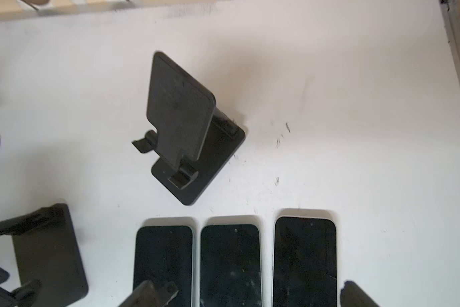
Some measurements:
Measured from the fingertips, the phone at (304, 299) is nineteen centimetres away.
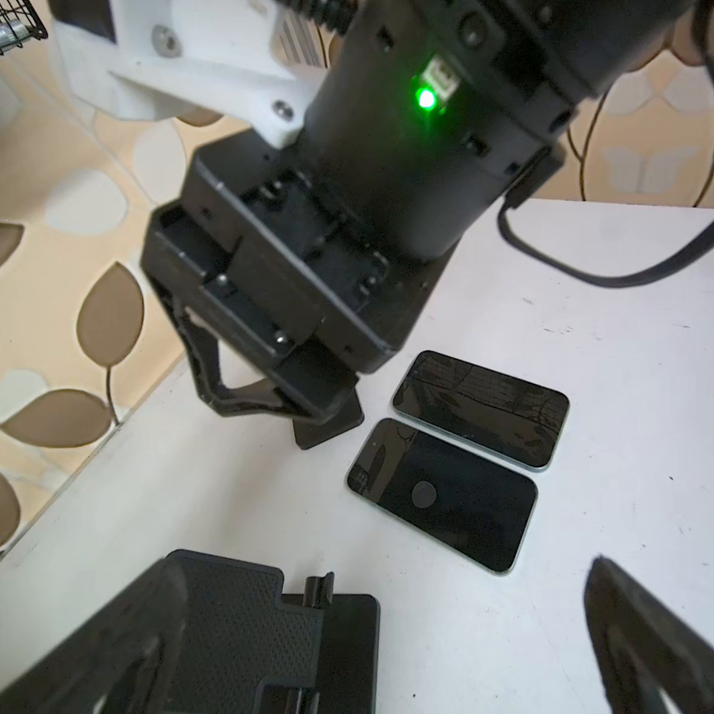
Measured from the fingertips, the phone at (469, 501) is twenty-four centimetres away.
